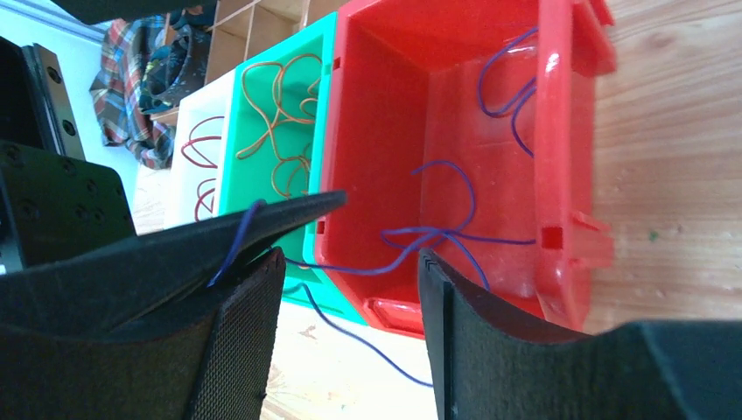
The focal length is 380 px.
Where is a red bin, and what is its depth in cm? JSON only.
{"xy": [416, 45], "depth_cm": 22.4}
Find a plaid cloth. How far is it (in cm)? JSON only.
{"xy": [132, 39], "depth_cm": 62.5}
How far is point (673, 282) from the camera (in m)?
0.155
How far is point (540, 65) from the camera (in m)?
0.127
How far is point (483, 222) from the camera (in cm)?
21.6
